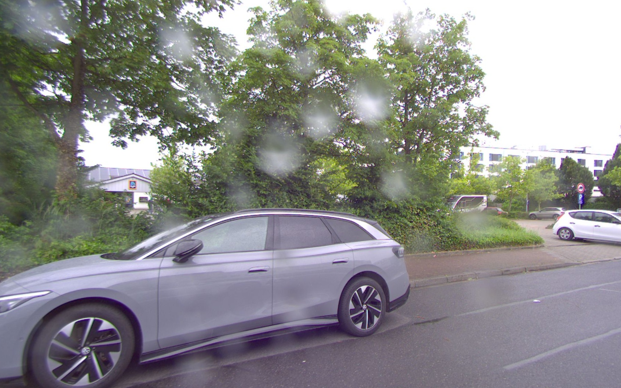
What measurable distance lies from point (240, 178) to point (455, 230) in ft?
24.3

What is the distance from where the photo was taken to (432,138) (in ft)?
47.8

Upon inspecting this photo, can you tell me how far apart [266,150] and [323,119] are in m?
1.99

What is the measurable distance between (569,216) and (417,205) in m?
10.3

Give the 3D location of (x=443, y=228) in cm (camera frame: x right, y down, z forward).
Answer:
(431, 107, 1167)

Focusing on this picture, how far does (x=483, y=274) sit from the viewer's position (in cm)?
860

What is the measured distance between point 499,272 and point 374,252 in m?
5.96

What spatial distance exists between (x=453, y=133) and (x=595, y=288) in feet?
21.7

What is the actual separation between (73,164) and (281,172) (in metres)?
6.09

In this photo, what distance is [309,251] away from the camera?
417 cm

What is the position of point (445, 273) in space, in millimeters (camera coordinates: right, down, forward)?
(3085, 1741, 8221)

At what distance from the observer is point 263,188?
875cm

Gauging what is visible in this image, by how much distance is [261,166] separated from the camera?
28.6 feet

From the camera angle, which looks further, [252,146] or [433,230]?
[433,230]

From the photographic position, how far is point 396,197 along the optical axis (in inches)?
423

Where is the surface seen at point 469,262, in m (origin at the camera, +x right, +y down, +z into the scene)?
(4.27, 1.76, 9.60)

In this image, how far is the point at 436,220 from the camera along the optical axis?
37.8 feet

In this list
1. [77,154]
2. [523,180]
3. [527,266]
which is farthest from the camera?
[523,180]

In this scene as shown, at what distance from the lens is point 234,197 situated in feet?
27.4

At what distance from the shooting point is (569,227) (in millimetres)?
16797

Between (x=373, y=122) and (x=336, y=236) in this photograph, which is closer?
(x=336, y=236)

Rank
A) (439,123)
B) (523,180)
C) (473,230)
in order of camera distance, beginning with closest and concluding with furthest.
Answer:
(473,230), (439,123), (523,180)

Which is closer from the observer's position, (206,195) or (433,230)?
(206,195)
